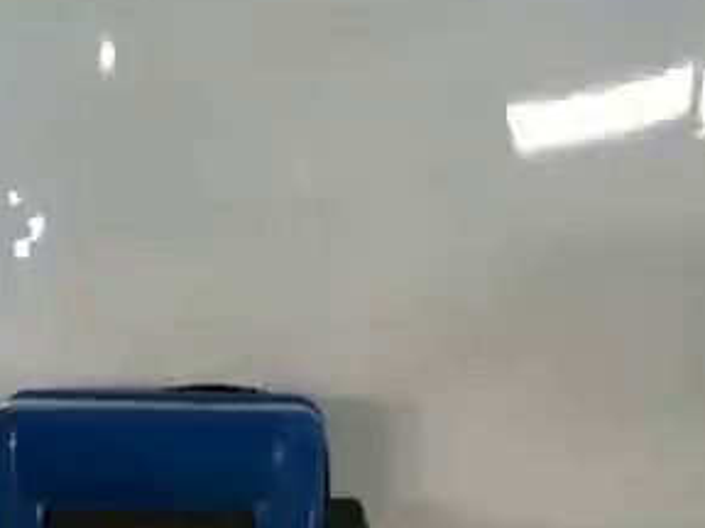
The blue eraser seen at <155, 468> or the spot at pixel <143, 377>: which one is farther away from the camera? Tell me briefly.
The spot at pixel <143, 377>.
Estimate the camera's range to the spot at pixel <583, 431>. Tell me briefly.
The spot at pixel <583, 431> sits about 0.17 metres away.
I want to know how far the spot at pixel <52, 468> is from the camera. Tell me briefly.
The spot at pixel <52, 468> sits about 0.13 metres away.
